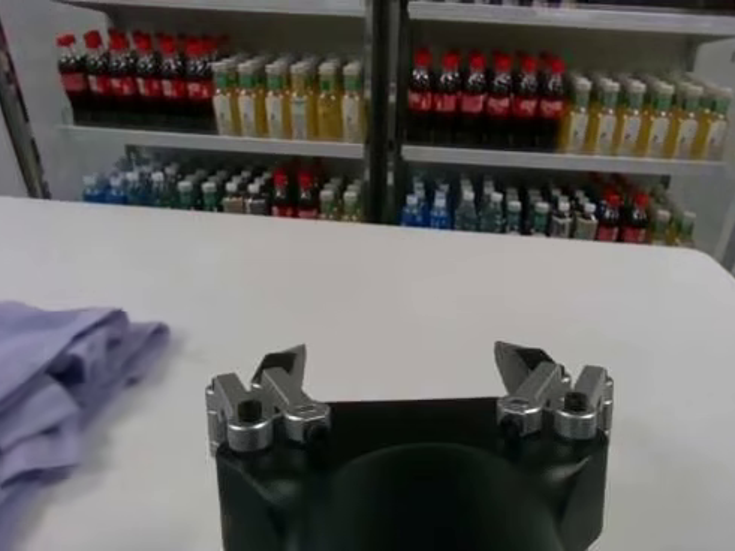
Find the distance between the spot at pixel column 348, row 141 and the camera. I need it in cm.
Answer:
140.7 cm.
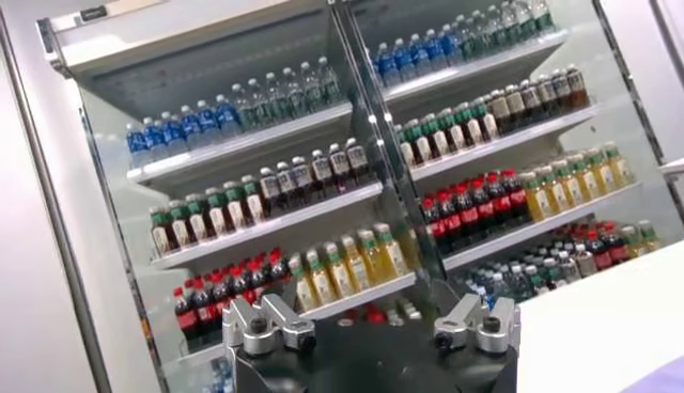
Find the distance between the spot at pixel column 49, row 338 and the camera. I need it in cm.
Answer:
176.3 cm.
